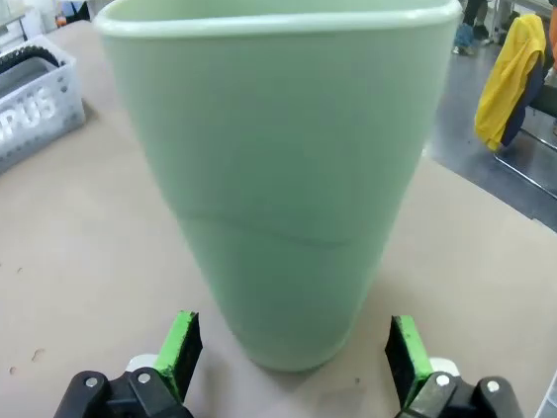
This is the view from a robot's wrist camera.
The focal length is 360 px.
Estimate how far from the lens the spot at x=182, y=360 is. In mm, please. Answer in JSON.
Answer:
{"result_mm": 111}
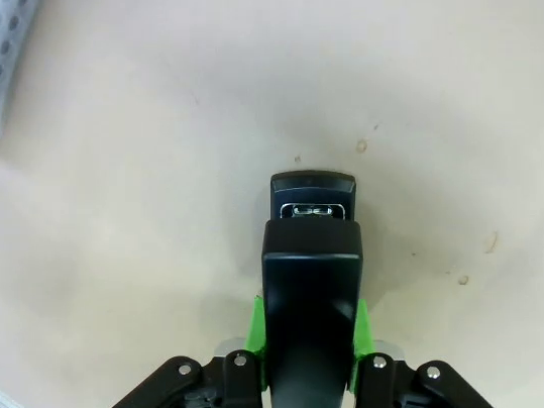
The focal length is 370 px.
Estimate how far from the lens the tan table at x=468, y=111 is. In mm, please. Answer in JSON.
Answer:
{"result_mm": 131}
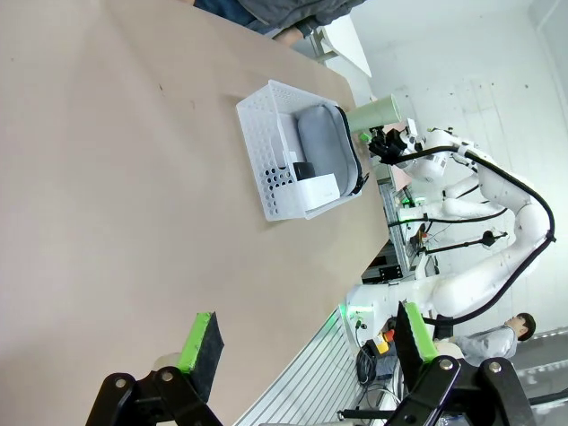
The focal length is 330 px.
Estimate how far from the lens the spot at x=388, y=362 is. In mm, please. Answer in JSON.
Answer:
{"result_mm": 1052}
